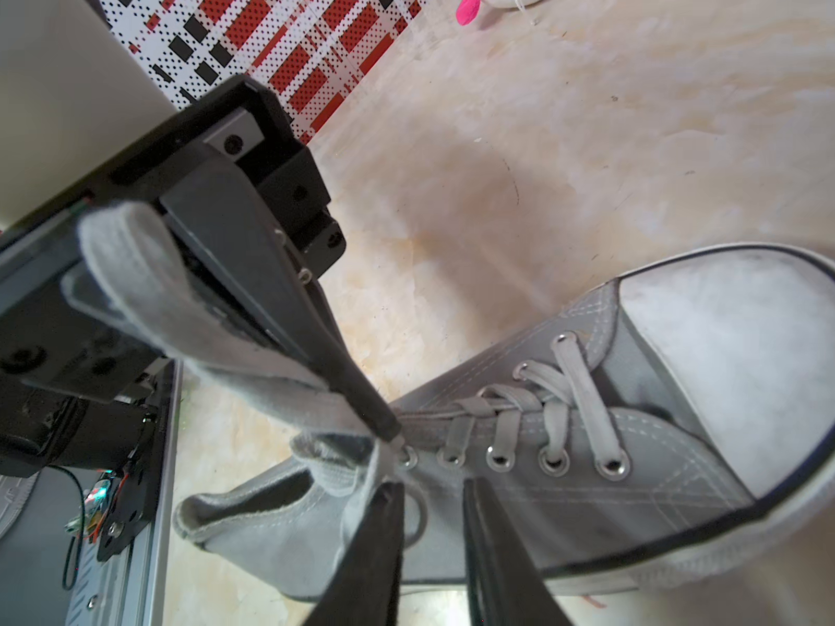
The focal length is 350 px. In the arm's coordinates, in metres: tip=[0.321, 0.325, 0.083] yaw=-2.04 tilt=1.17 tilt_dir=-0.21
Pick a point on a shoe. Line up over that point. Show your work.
Shoe: pixel (733, 348)
Going straight down, the gripper lands at: (521, 535)
Error right in the image ≈ 0.083 m
Error up in the image ≈ 0.034 m
Image right, in the arm's axes = (cos(yaw), sin(yaw)) = (cos(-2.04), sin(-2.04)) = (-0.452, -0.892)
Image up, in the arm's axes = (-sin(yaw), cos(yaw)) = (0.892, -0.452)
Move = error right × image right + error up × image up = 0.083 × (-0.452, -0.892) + 0.034 × (0.892, -0.452) = (-0.007, -0.089) m
New position = tip + move = (0.321, 0.325) + (-0.007, -0.089) = (0.314, 0.236) m
Length of the move = √((-0.007)² + (-0.089)²) = 0.089 m
Lined up to begin with (within 0.02 m)? 0.089 ≥ 0.02, so no
